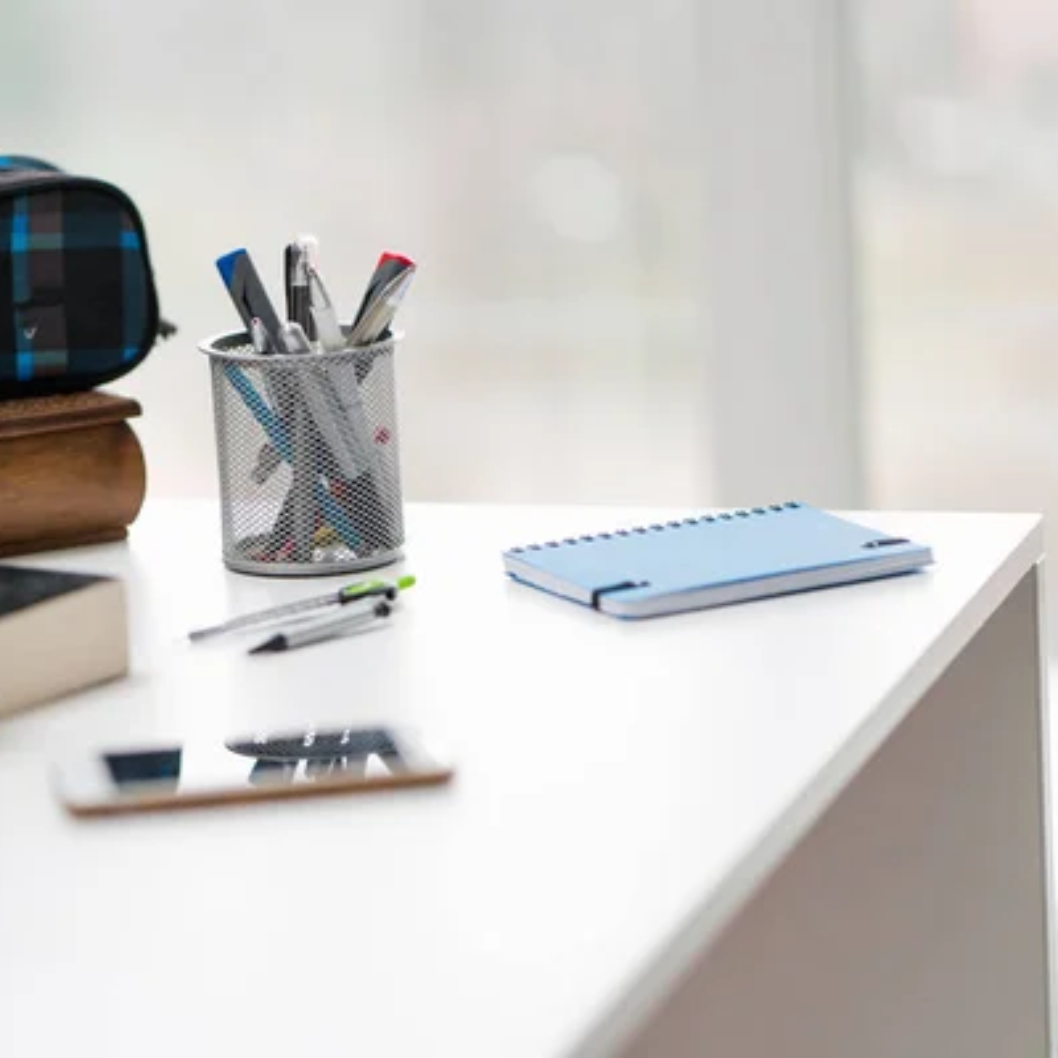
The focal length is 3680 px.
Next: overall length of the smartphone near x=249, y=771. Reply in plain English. Probably 0.4 feet.
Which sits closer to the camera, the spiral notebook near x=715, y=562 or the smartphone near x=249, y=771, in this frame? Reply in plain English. It's the smartphone.
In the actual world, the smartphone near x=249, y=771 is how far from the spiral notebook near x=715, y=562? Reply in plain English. About 1.0 feet, straight-line.
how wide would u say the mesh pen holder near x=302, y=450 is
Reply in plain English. About 0.3 feet across.
